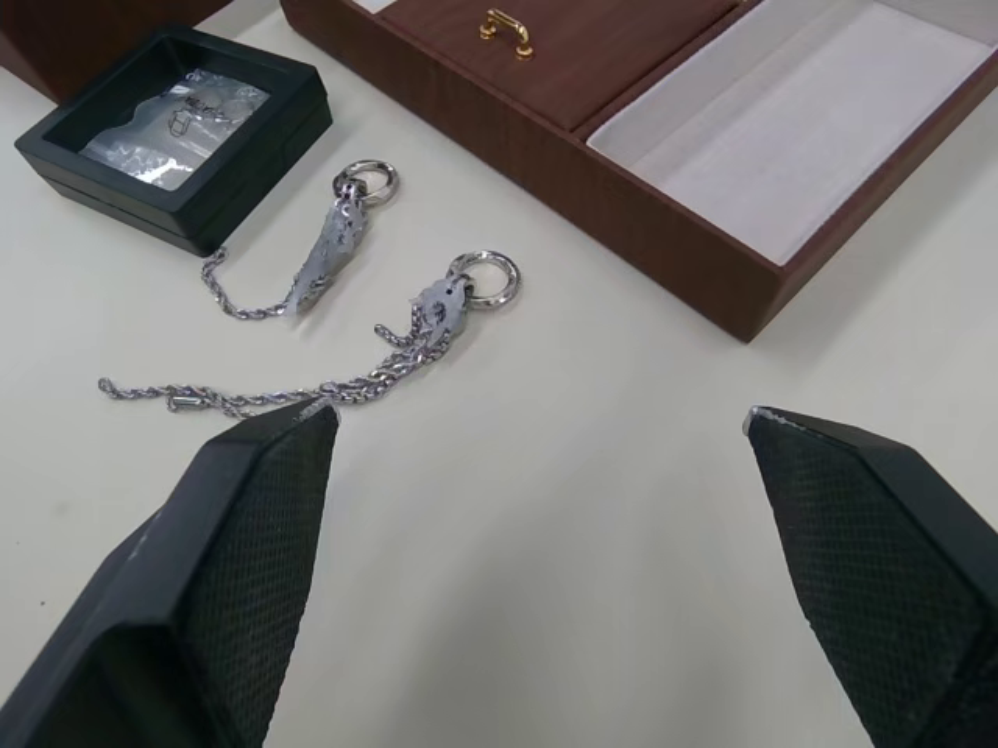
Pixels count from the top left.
What's the z-distance of the square black plastic display case near (195,217) from the camera? Tell me briefly. I'd estimate 6.9 inches.
Is the square black plastic display case near (195,217)'s width under 5 inches? yes
